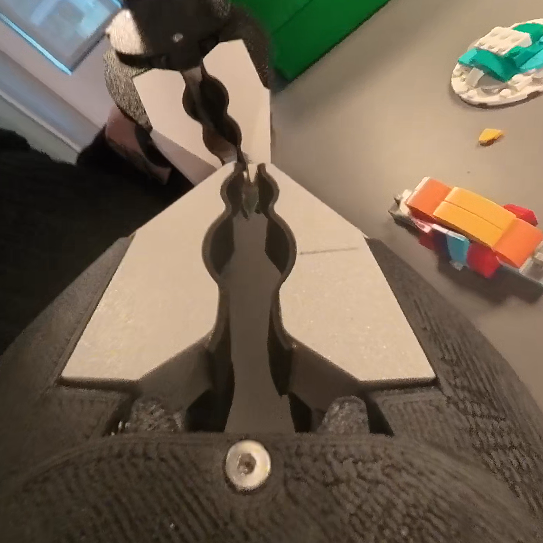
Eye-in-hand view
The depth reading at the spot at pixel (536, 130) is 18.6 centimetres.
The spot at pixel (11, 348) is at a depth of 7.1 centimetres.
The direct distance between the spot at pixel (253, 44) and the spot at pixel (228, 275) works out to 16.1 centimetres.
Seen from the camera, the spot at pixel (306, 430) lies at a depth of 19.7 centimetres.
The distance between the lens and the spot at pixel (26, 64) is 259.0 centimetres.
